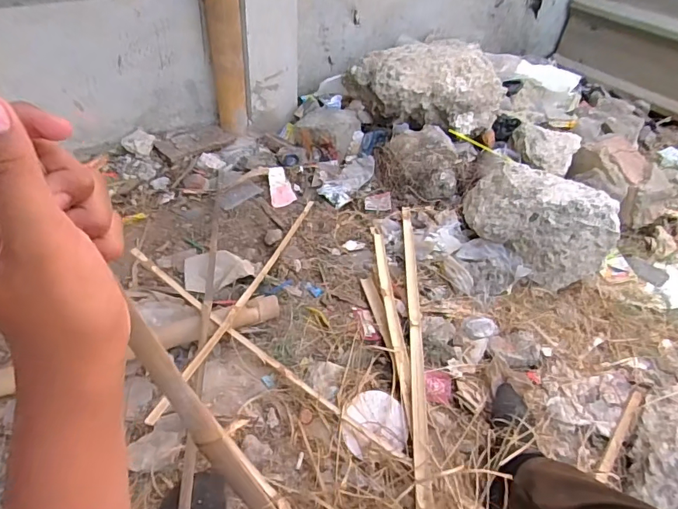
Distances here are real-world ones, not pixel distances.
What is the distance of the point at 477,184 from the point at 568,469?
2.497 ft

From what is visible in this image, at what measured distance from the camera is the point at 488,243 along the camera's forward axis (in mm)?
1150

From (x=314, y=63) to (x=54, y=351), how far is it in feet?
4.79

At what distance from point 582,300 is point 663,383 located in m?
0.23

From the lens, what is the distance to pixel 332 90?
149.2cm

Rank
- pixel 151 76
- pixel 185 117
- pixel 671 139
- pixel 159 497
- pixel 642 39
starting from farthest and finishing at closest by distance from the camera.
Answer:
pixel 642 39, pixel 671 139, pixel 185 117, pixel 151 76, pixel 159 497

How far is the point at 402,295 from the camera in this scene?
105.9 centimetres

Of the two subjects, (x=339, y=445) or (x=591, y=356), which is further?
(x=591, y=356)

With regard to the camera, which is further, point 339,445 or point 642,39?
point 642,39

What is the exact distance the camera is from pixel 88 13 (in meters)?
1.12

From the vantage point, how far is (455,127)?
1.33 m

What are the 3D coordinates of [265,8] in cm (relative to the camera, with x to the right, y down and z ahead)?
(-20.1, -67.0, 126.0)

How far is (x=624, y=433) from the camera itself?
86.6 cm

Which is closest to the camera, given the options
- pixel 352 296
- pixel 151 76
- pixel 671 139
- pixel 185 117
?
pixel 352 296

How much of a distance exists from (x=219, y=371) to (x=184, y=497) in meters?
0.26

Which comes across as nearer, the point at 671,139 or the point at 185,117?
the point at 185,117

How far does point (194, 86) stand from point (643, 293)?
52.35 inches

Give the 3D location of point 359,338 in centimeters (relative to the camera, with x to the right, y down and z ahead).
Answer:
(4.3, 17.7, 97.9)

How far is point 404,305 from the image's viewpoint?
1.03 metres

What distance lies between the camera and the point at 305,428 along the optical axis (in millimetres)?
827

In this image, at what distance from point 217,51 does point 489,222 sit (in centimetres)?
87.3

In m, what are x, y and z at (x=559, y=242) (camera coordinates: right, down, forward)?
(0.496, -0.027, 1.041)

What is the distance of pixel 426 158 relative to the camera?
125.7 centimetres
